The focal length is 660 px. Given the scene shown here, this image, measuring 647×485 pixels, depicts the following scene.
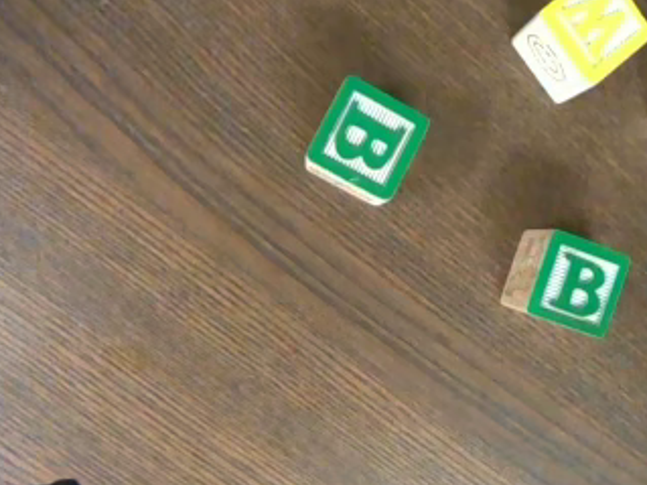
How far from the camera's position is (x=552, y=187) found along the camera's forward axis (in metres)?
0.240

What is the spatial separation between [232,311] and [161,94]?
7.8 cm

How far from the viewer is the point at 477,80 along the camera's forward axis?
9.45 inches

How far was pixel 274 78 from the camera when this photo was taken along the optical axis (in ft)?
0.785

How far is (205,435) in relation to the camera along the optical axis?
239mm

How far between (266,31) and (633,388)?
0.191m

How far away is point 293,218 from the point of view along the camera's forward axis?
239mm

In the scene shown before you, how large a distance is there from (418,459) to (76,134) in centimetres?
16.5

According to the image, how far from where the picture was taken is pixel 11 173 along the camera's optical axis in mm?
238

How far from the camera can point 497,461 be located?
24.0cm

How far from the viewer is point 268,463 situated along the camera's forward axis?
0.786ft

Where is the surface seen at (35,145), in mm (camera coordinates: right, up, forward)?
(-94, 32, 238)

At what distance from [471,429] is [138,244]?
137mm

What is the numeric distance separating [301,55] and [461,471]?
0.535 feet

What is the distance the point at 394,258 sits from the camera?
240mm

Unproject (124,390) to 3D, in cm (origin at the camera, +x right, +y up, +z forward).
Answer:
(-6.8, -5.2, 23.9)

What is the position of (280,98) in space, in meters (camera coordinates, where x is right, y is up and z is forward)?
(-0.014, 0.050, 0.239)

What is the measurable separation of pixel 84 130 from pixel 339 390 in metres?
0.125
